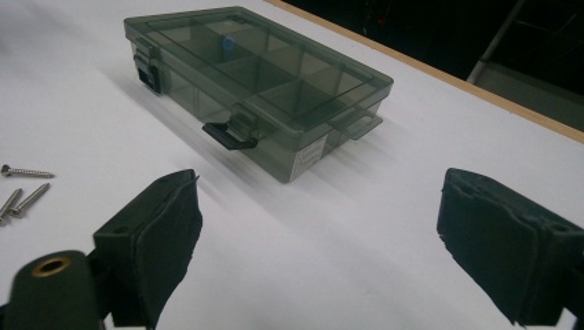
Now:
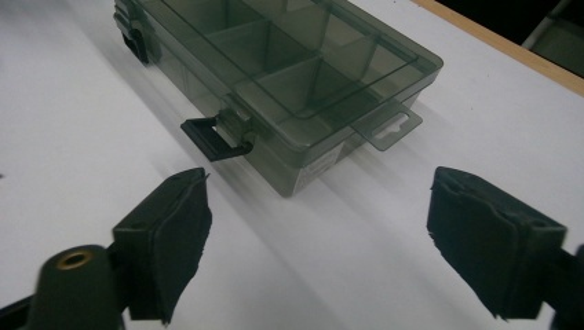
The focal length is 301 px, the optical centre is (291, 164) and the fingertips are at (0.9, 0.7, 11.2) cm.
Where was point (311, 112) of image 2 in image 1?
[300, 113]
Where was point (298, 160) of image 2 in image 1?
[295, 144]
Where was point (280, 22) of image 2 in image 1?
[266, 57]
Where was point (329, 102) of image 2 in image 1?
[312, 107]
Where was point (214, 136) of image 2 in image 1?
[228, 134]
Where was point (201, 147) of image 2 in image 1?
[220, 140]
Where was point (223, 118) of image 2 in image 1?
[234, 122]
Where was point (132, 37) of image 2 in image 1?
[150, 72]
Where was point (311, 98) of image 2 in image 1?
[298, 105]
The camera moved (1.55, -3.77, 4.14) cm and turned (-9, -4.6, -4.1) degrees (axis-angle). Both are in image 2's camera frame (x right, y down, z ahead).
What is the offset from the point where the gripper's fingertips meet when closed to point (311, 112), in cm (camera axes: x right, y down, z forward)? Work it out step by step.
Match in image 1: (300, 113)
Lens distortion: small
Without the rotation = (300, 113) rotated by (9, 4.6, 4.1) degrees = (331, 64)
Parallax in y = 64 - 112 = -48 px
Pixels from centre = 64 - 164 = -100 px
Depth = (focal length * move down - pixels from centre * move ahead) / parallax = (301 * (-3.77) - (-100) * 4.14) / (-48) = (-1134.77 - (-414)) / (-48) = -720.77 / (-48) = 15.0 cm
Right of the camera = (x - centre x) * depth / focal length = (311 - 291) * 15.0 / 301 = 1.0 cm
Down from the camera = (y - centre y) * depth / focal length = (112 - 164) * 15.0 / 301 = -2.6 cm
From the fingertips = (right, down, depth) - fingertips = (1.0, -2.6, 15.0) - (0.9, 0.7, 11.2) = (0.1, -3.3, 3.8) cm
If I closed now, would that point be between the fingertips? no
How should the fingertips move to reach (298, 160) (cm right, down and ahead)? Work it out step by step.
Match in image 1: (295, 144)
Lens distortion: small
Without the rotation = (295, 144) rotated by (9, 4.6, 4.1) degrees = (323, 97)
Parallax in y = 97 - 160 = -63 px
Pixels from centre = 97 - 164 = -67 px
Depth = (focal length * move down - pixels from centre * move ahead) / parallax = (301 * (-3.77) - (-67) * 4.14) / (-63) = (-1134.77 - (-277.38)) / (-63) = -857.39 / (-63) = 13.6 cm
Right of the camera = (x - centre x) * depth / focal length = (298 - 291) * 13.6 / 301 = 0.3 cm
Down from the camera = (y - centre y) * depth / focal length = (160 - 164) * 13.6 / 301 = -0.2 cm
From the fingertips = (right, down, depth) - fingertips = (0.3, -0.2, 13.6) - (0.9, 0.7, 11.2) = (-0.6, -0.9, 2.4) cm
If I closed now, would that point be between the fingertips? no
